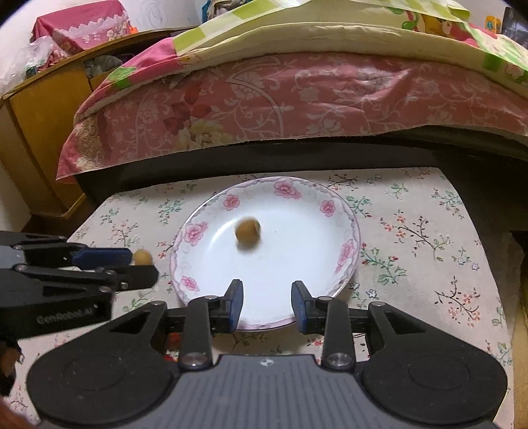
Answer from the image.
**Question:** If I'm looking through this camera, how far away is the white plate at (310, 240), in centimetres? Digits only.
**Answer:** 24.0

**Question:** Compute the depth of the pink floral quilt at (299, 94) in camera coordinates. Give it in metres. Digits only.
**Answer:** 0.262

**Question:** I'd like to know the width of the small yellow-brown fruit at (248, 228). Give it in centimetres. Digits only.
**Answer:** 2.5

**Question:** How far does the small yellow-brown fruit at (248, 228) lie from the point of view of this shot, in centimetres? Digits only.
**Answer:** 24.3

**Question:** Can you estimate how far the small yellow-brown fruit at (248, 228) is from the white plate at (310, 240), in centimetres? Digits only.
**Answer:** 6.3

